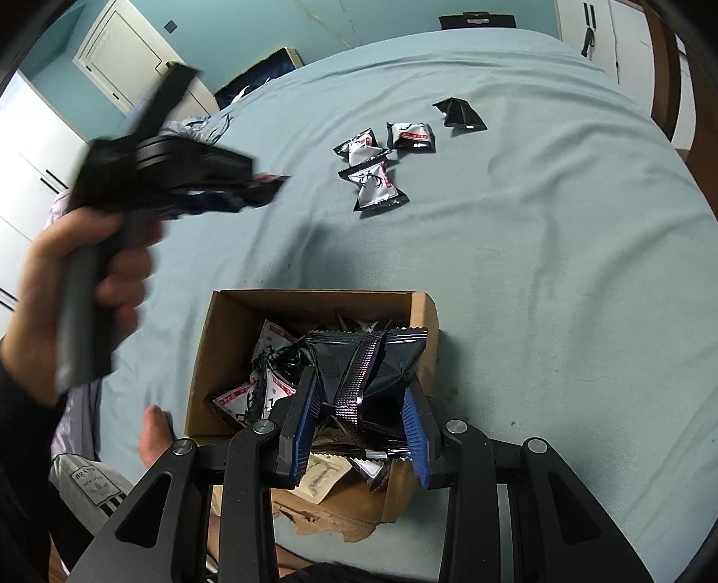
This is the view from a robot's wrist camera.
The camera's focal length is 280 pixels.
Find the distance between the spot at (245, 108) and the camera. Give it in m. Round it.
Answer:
0.72 m
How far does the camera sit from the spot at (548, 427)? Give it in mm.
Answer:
144 mm
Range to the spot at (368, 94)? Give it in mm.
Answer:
423 mm
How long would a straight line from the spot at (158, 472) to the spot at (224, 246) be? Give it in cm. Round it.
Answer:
37 cm
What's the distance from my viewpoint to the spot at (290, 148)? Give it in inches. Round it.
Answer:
17 in
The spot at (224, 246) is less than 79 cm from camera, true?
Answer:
yes
